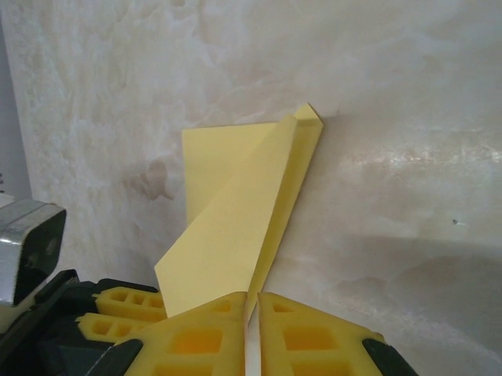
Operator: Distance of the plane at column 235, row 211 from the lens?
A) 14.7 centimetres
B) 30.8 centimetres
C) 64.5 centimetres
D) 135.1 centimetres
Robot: A
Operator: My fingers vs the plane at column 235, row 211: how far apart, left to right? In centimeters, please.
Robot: left 0.8 centimetres
